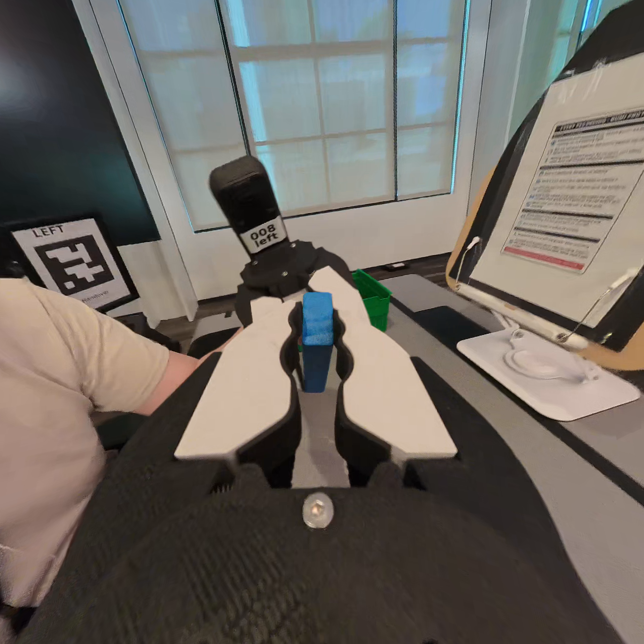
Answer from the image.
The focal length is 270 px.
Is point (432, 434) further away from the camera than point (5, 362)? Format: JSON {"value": false}
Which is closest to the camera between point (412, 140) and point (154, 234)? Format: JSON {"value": "point (154, 234)"}
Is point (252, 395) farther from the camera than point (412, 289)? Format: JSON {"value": false}
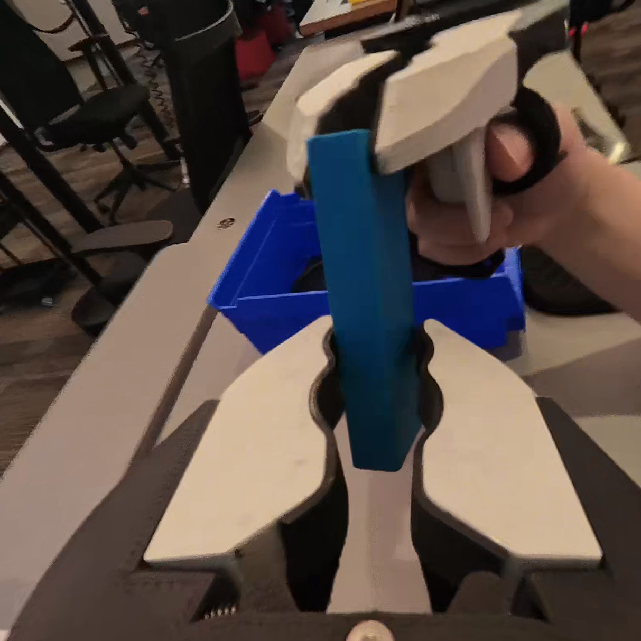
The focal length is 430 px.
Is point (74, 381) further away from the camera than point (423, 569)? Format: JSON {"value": true}
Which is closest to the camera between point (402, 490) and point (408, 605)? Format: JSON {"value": "point (408, 605)"}
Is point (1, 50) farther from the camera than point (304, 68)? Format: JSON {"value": true}
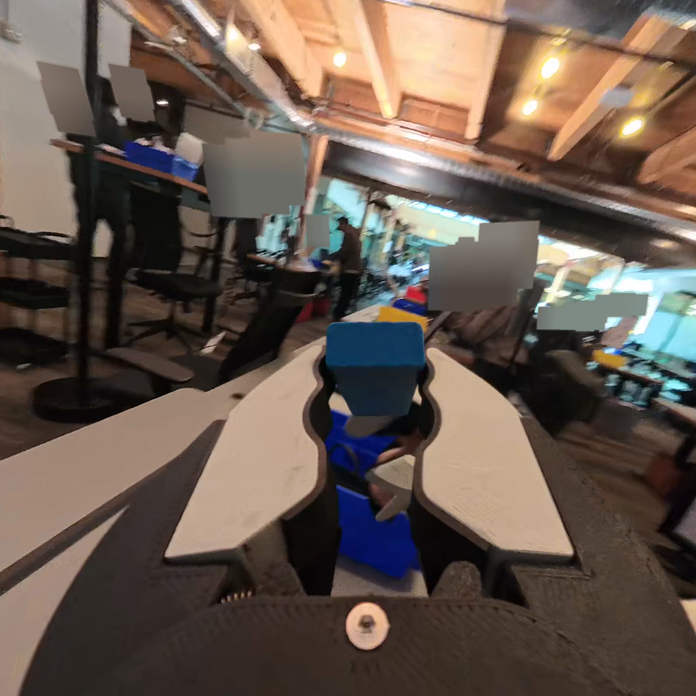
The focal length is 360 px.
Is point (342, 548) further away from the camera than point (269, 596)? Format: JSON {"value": true}
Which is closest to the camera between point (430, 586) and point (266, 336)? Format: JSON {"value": "point (430, 586)"}
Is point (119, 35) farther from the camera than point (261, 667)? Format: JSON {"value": true}
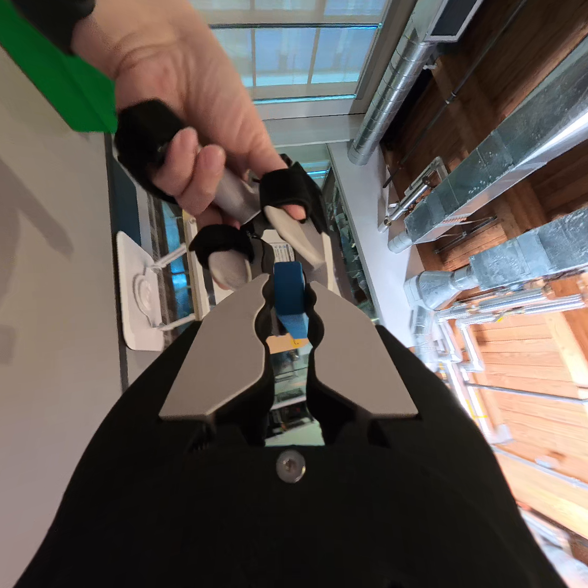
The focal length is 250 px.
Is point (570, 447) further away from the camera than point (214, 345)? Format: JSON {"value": true}
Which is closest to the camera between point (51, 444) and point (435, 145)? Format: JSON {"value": "point (51, 444)"}
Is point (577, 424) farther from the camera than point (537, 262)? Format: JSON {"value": true}
